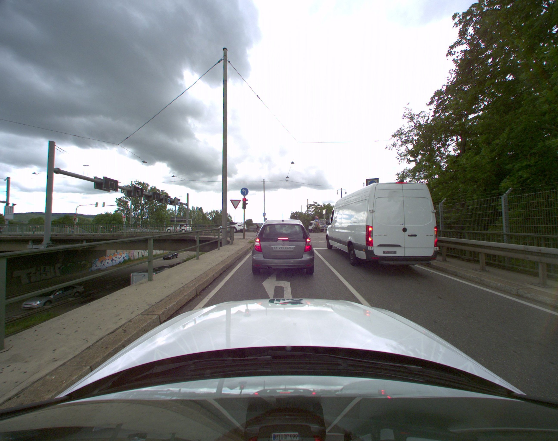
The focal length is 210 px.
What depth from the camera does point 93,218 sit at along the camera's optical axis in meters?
58.7

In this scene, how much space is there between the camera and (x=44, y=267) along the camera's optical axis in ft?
96.6

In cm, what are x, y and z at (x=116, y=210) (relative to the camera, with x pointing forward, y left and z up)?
(7420, 5909, 299)

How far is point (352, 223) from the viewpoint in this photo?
23.7ft

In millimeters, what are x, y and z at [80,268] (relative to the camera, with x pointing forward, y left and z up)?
(34904, 33799, -8080)

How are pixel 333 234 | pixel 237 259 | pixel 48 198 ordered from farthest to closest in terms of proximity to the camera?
1. pixel 48 198
2. pixel 333 234
3. pixel 237 259

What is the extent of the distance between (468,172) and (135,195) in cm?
3235

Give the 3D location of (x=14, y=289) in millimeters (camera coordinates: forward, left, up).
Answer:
(26013, 33398, -8653)

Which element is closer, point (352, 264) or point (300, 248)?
point (300, 248)

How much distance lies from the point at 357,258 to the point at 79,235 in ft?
83.0

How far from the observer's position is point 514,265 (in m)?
5.46

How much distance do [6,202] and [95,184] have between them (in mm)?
35866

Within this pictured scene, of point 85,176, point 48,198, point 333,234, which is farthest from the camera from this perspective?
point 85,176

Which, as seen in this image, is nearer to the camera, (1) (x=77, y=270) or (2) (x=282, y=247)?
(2) (x=282, y=247)

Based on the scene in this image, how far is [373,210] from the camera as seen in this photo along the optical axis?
5.55m

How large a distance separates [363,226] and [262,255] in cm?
304

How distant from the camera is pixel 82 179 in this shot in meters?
20.0

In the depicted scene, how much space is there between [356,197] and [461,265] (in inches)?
142

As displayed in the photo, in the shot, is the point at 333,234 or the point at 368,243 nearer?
the point at 368,243

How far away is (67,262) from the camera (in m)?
32.7

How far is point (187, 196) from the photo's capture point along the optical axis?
4203 cm

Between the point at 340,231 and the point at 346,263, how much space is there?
1.63 meters

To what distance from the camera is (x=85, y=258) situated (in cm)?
3578
